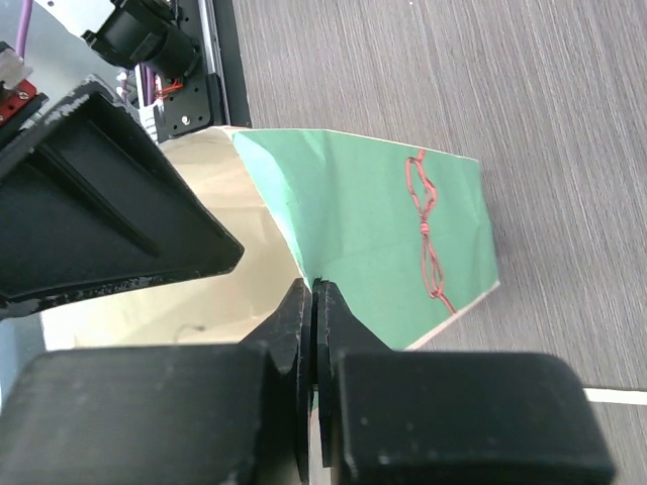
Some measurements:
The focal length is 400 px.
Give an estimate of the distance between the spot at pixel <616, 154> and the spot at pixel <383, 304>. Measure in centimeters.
roughly 32.9cm
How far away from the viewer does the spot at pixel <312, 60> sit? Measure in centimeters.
roughly 47.2cm
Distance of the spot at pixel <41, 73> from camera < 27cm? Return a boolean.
false
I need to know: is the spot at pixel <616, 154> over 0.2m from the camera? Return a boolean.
true
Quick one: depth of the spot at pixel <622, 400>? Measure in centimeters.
roughly 36.0cm
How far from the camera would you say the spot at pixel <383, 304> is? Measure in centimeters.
roughly 18.1cm
